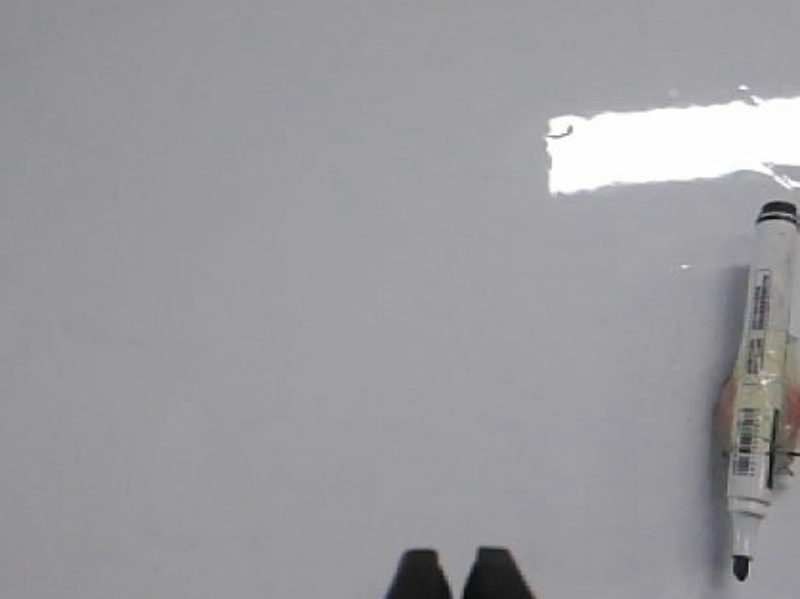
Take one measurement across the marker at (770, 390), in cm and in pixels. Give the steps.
True span ≈ 2.6 cm
Opposite edges: (722, 392), (798, 389)
Apparent span = √((798 − 722)² + (392 − 389)²) = 76 px
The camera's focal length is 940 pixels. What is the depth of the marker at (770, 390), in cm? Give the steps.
Depth = focal length × true span / apparent span = 940 × 2.6 / 76 = 32.2 cm
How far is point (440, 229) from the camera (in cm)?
37.5
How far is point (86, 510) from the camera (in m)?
0.338
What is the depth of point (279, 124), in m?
0.394
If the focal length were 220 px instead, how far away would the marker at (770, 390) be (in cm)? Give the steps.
Depth = focal length × true span / apparent span = 220 × 2.6 / 76 = 7.5 cm
